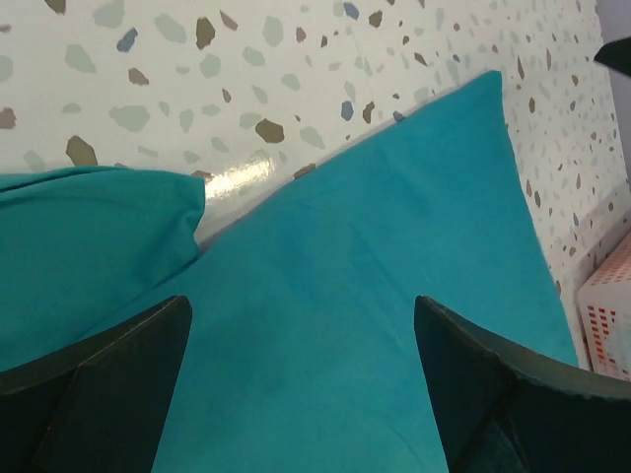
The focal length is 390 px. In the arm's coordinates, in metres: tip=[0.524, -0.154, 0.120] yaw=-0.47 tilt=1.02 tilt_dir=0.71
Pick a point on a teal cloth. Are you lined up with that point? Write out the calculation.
Teal cloth: pixel (93, 236)
Going straight down, the gripper lands at: (222, 288)
Offset right in the image: about -0.067 m
Offset up in the image: about 0.028 m
Image right, in the arm's axes = (cos(yaw), sin(yaw)) = (cos(-0.47), sin(-0.47)) = (0.892, -0.453)
Image up, in the arm's axes = (-sin(yaw), cos(yaw)) = (0.453, 0.892)
Move = offset right * image right + offset up * image up = -0.067 * (0.892, -0.453) + 0.028 * (0.453, 0.892) = (-0.047, 0.055) m
Goal = tip + move = (0.524, -0.154) + (-0.047, 0.055) = (0.477, -0.099) m
Length of the move = sqrt((-0.047)^2 + 0.055^2) = 0.072 m
Lined up (within 0.02 m)? 0.072 >= 0.02, so no
